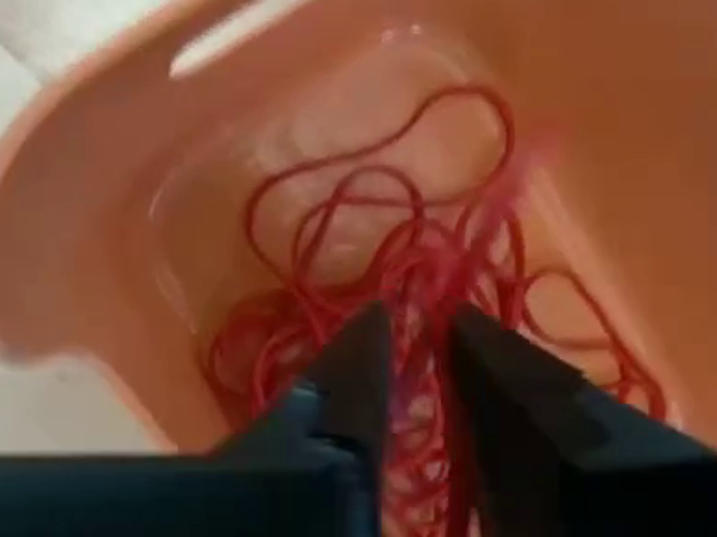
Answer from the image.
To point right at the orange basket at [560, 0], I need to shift 2 inches right and 2 inches up.
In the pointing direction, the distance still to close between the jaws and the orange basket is 2 inches.
